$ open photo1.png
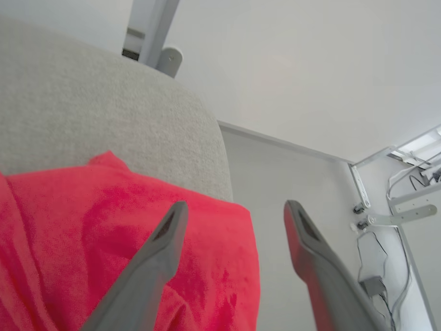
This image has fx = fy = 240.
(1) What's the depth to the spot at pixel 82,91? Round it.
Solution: 28 centimeters
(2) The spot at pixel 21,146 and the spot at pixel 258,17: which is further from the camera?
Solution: The spot at pixel 258,17
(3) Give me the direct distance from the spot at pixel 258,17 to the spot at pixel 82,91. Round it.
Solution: 38 centimeters
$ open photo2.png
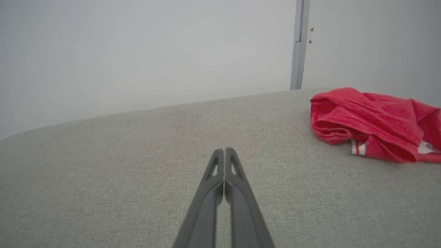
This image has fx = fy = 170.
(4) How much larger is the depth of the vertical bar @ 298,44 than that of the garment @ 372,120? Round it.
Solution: 37 centimeters
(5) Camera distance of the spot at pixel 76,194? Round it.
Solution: 23 centimeters
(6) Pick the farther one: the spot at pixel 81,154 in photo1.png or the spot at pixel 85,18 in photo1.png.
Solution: The spot at pixel 85,18 in photo1.png
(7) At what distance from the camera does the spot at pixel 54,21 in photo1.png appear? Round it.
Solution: 38 centimeters
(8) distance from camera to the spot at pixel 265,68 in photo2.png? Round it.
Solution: 62 centimeters
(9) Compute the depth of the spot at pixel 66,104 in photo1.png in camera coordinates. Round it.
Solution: 26 centimeters
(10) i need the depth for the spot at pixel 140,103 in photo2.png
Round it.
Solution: 65 centimeters
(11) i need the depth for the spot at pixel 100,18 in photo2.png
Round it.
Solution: 50 centimeters
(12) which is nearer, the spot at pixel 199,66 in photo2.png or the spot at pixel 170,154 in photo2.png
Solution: The spot at pixel 170,154 in photo2.png
